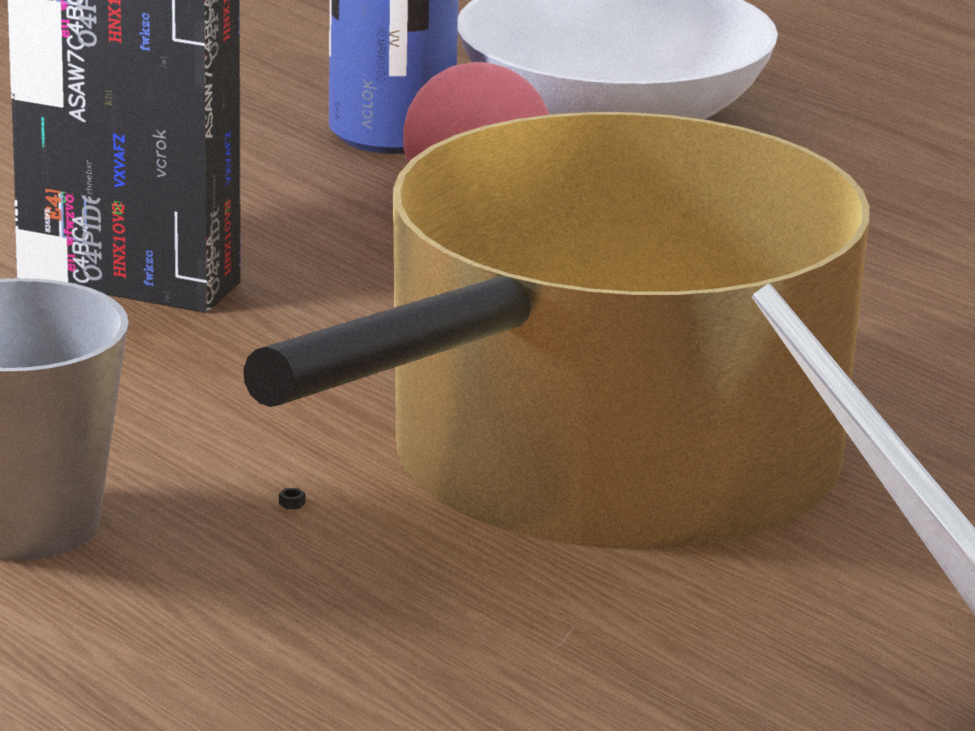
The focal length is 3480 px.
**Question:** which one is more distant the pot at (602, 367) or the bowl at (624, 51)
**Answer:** the bowl

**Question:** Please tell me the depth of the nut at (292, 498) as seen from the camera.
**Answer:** approx. 1.44 m

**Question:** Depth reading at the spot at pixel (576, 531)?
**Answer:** approx. 1.42 m

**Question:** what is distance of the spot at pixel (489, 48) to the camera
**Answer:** approx. 1.88 m

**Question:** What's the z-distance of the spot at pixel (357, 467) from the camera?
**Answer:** approx. 1.48 m

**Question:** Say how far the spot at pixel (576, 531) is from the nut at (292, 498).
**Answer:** approx. 0.12 m

